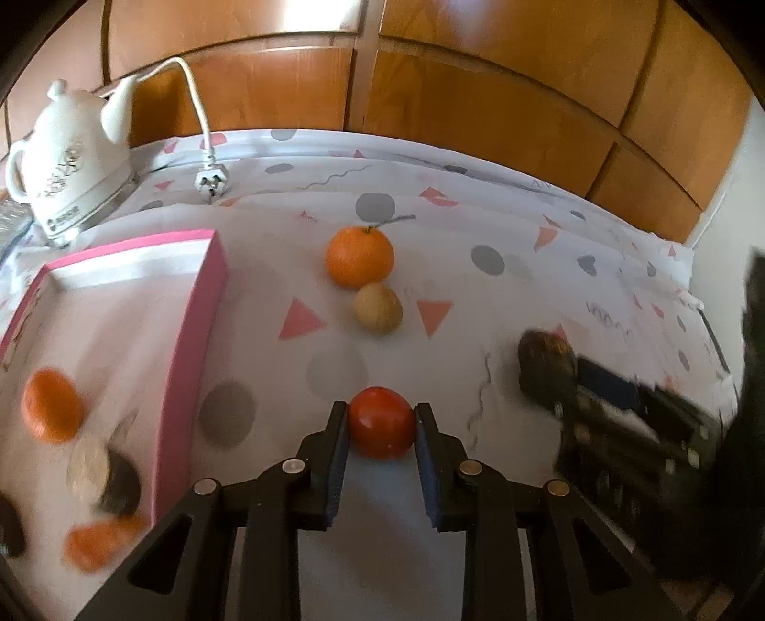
the red tomato-like fruit @ x=381, y=423 vs the small yellowish kiwi-like fruit @ x=378, y=308 nearer camera = red tomato-like fruit
the pink box @ x=191, y=344 distance from viewpoint (centimeters) = 11
